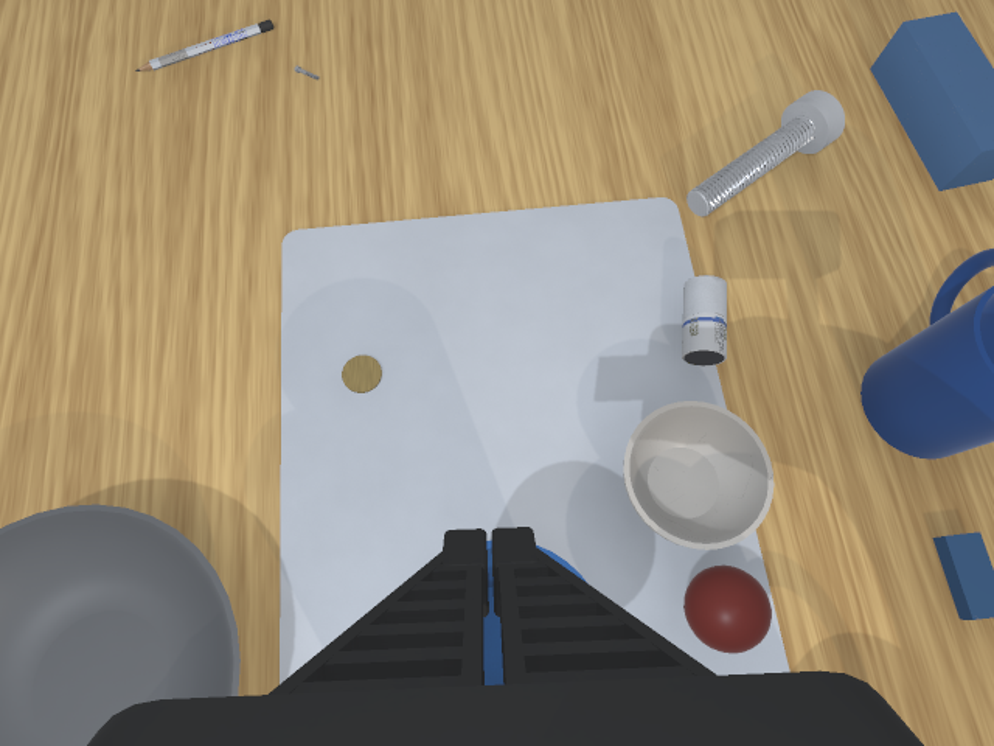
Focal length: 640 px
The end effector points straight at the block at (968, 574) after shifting 26.5 centimetres to the right and 12.2 centimetres down.
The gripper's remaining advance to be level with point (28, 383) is 27.3 centimetres.
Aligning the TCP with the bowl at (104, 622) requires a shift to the left.
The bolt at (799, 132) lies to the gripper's right.
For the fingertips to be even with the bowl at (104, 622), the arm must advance 19.3 centimetres.
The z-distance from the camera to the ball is 31.1 centimetres.
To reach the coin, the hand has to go left.
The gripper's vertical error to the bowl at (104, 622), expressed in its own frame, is 14.4 centimetres down.
